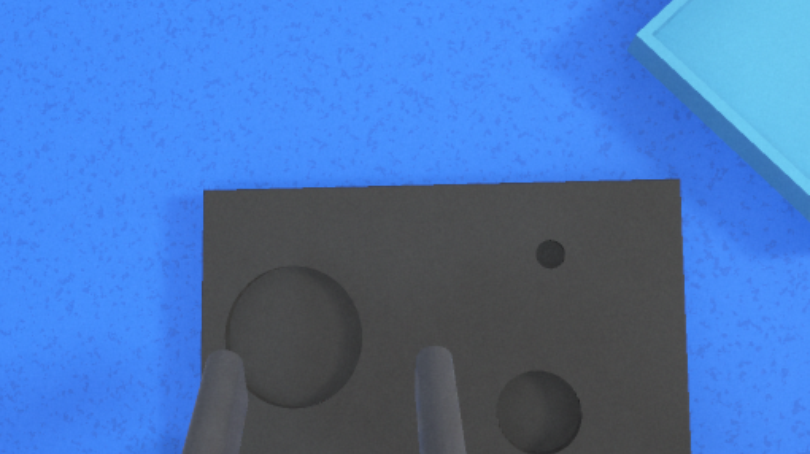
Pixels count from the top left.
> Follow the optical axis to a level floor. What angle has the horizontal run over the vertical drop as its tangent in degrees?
7
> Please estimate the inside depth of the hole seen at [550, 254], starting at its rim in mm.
4
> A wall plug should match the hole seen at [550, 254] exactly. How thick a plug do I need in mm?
7
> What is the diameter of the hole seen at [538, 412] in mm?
21
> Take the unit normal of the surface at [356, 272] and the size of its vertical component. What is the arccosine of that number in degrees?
0
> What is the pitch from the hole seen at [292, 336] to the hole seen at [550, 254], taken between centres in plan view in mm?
72
